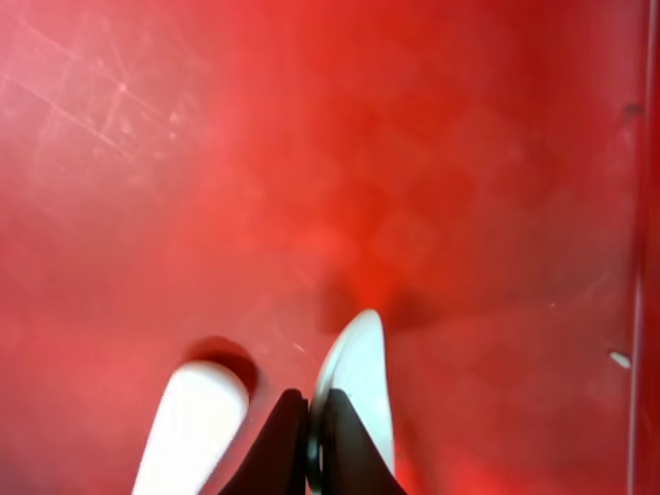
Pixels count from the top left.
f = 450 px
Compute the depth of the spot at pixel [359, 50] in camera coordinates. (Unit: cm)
8.8 centimetres

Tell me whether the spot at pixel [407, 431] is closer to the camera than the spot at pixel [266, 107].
no

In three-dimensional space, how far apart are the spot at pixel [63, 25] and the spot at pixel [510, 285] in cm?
11.4 centimetres

